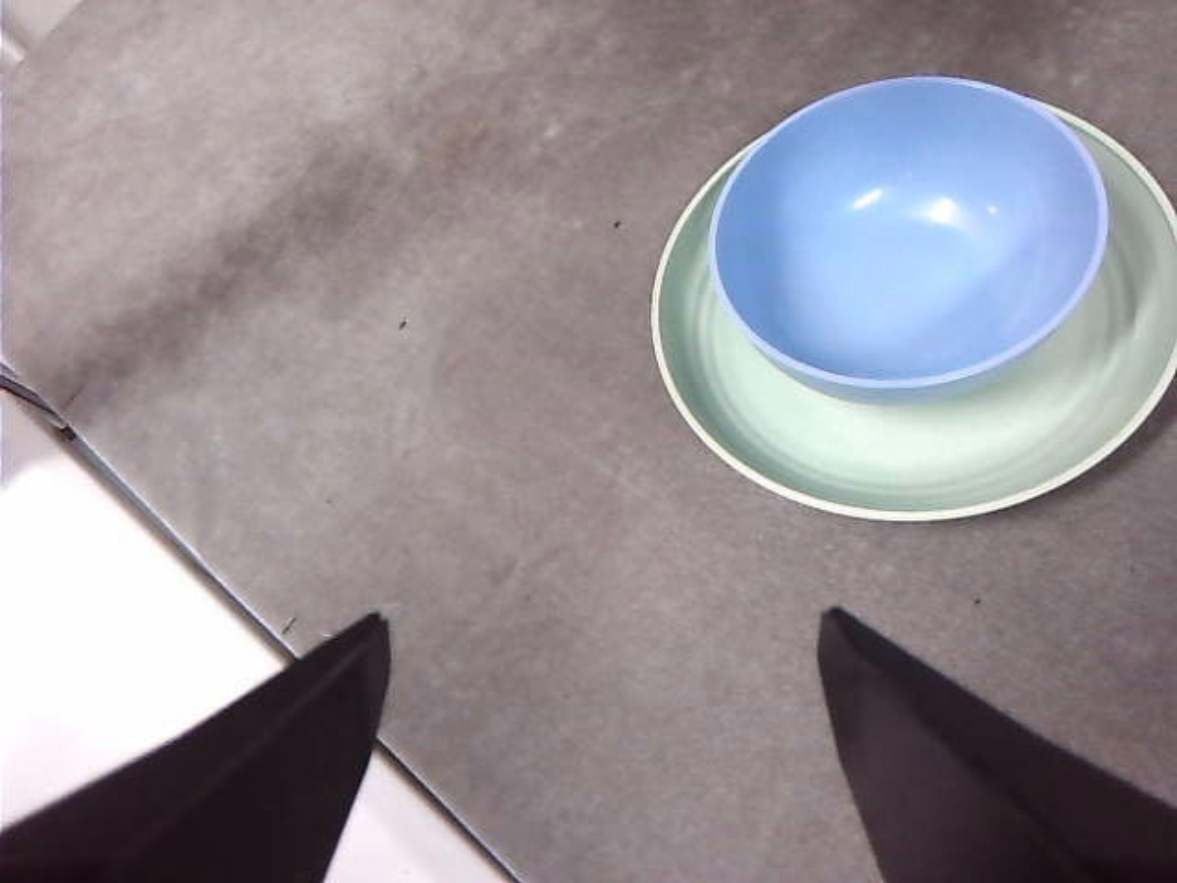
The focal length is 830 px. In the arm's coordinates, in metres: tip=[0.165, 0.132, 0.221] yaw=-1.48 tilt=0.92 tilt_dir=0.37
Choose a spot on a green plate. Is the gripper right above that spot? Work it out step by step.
Green plate: pixel (986, 449)
Where the gripper would land: (791, 786)
Gap right in the picture ≈ 0.085 m
Gap up in the picture ≈ 0.117 m
Picture right, in the arm's axes = (cos(yaw), sin(yaw)) = (cos(-1.48), sin(-1.48)) = (0.091, -0.996)
Picture up, in the arm's axes = (-sin(yaw), cos(yaw)) = (0.996, 0.091)
Move = gap right × picture right + gap up × picture up = 0.085 × (0.091, -0.996) + 0.117 × (0.996, 0.091) = (0.124, -0.074) m
New position = tip + move = (0.165, 0.132) + (0.124, -0.074) = (0.289, 0.058) m
Length of the move = √(0.124² + (-0.074)²) = 0.144 m
Lined up (within 0.02 m)? 0.144 ≥ 0.02, so no
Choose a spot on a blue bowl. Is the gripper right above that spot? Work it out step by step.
Blue bowl: pixel (909, 230)
Where the gripper would land: (791, 786)
Gap right in the picture ≈ 0.075 m
Gap up in the picture ≈ 0.224 m
Picture right, in the arm's axes = (cos(yaw), sin(yaw)) = (cos(-1.48), sin(-1.48)) = (0.091, -0.996)
Picture up, in the arm's axes = (-sin(yaw), cos(yaw)) = (0.996, 0.091)
Move = gap right × picture right + gap up × picture up = 0.075 × (0.091, -0.996) + 0.224 × (0.996, 0.091) = (0.230, -0.054) m
New position = tip + move = (0.165, 0.132) + (0.230, -0.054) = (0.395, 0.078) m
Length of the move = √(0.230² + (-0.054)²) = 0.236 m
Lined up (within 0.02 m)? 0.236 ≥ 0.02, so no
